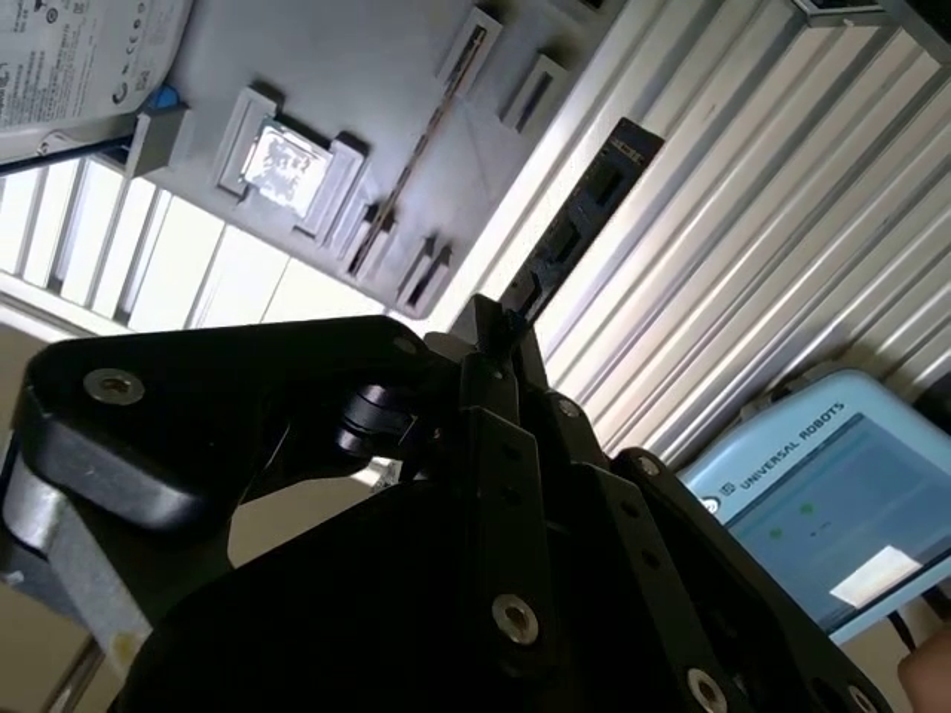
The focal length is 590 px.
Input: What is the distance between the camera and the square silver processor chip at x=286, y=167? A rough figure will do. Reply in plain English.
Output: From where the picture was taken, the square silver processor chip at x=286, y=167 is about 29 cm away.
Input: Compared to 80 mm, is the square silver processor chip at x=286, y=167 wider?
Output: No
